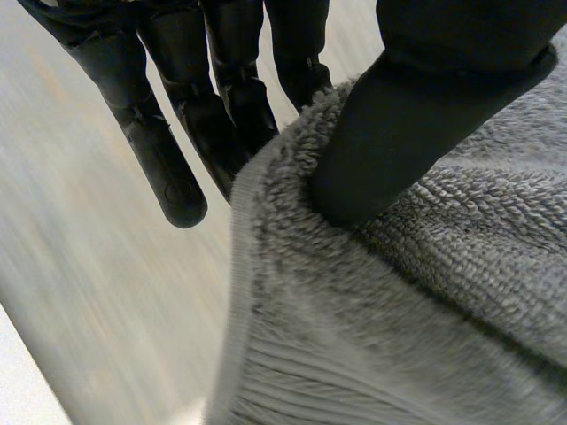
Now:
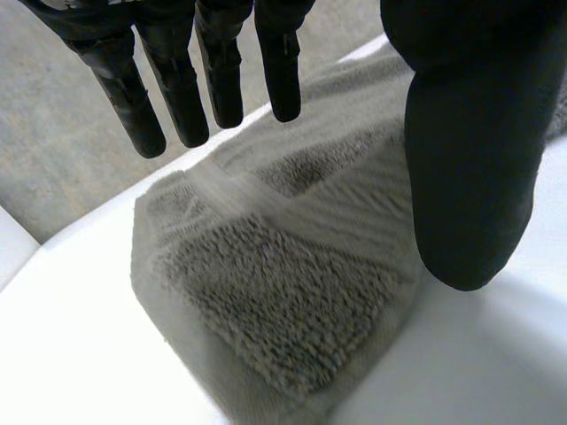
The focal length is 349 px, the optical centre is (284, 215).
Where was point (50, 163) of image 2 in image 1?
[137, 383]
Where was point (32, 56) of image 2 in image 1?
[142, 279]
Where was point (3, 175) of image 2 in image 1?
[89, 398]
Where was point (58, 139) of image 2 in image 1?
[149, 357]
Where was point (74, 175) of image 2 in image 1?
[158, 396]
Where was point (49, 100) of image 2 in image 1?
[148, 319]
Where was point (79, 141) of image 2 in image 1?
[168, 359]
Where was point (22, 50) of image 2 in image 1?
[135, 275]
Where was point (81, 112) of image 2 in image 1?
[176, 330]
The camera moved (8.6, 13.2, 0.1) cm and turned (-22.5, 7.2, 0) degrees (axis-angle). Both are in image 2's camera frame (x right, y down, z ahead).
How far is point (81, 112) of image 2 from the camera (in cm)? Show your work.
Match in image 1: (176, 330)
Lens distortion: small
Without the rotation = (176, 330) rotated by (22.5, -7.2, 0) degrees = (132, 191)
Disparity in y = 191 - 112 = 79 px
Pixels from centre = 191 - 215 = -24 px
Depth = (focal length * move down - pixels from centre * move ahead) / disparity = (349 * 13.2 - (-24) * 0.1) / 79 = (4606.8 - (-2.4)) / 79 = 4609.2 / 79 = 58.3 cm
